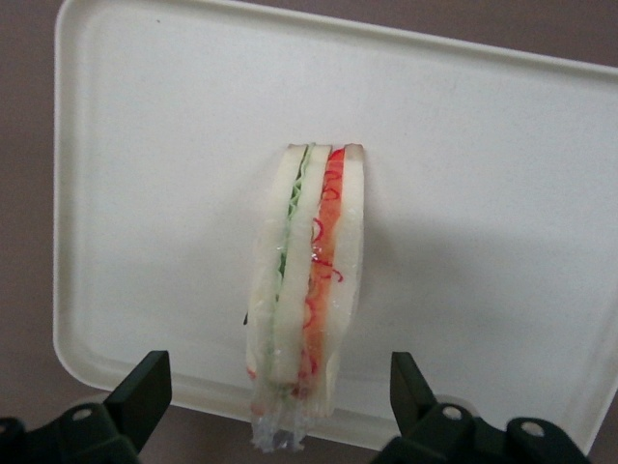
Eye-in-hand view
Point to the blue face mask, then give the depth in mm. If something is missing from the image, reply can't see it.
can't see it
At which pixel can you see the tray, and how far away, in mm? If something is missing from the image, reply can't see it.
(155, 173), 243 mm
